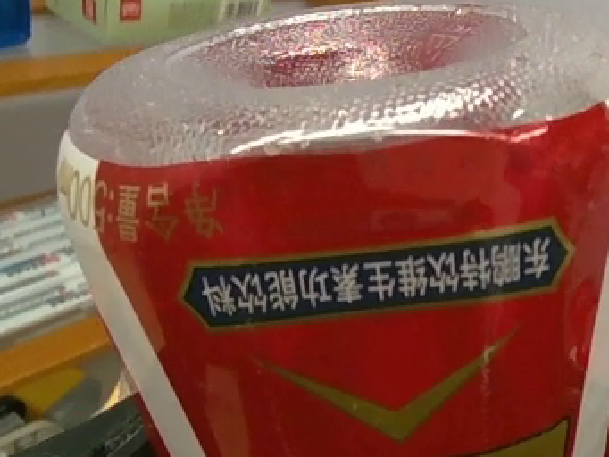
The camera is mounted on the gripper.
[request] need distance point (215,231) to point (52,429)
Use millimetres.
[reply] 489 millimetres
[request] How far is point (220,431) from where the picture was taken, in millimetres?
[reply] 85 millimetres
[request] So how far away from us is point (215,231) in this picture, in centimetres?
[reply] 7.2 centimetres
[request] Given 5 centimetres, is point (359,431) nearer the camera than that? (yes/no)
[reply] no
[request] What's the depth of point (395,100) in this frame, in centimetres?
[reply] 7.3 centimetres
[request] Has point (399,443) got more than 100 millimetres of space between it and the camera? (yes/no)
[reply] no
